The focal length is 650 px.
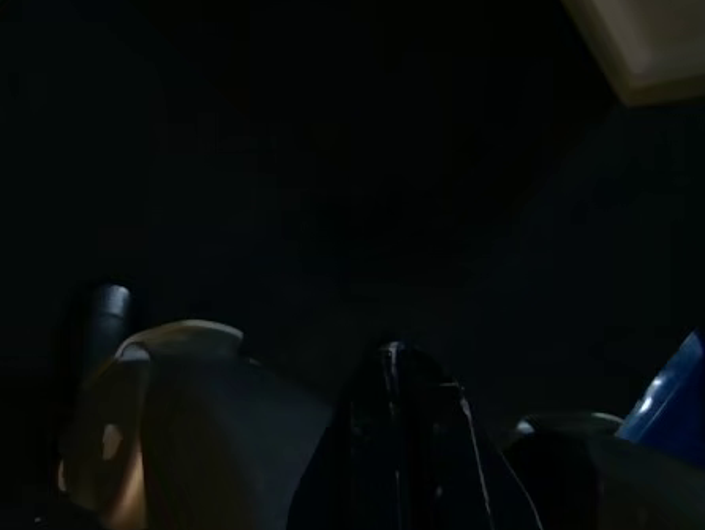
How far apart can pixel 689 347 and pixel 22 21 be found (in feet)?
2.88

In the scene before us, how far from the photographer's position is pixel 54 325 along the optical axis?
1.953 feet

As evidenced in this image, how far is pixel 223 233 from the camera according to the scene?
2.126ft

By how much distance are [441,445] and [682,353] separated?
0.92 meters

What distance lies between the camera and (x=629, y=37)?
713mm

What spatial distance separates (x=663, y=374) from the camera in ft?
2.85

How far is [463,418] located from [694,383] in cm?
94.0

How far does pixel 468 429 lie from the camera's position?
79 mm

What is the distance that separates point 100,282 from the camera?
1.994 ft

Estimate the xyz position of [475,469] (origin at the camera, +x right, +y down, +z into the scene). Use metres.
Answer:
(0.014, 0.024, 0.074)

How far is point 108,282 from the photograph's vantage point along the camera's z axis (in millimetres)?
610

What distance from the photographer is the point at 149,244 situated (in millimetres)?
622

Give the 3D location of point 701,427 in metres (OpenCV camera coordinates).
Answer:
(0.492, 0.230, 0.891)

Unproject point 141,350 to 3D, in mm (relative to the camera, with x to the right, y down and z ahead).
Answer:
(-104, 42, 318)

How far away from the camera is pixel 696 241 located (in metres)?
0.88
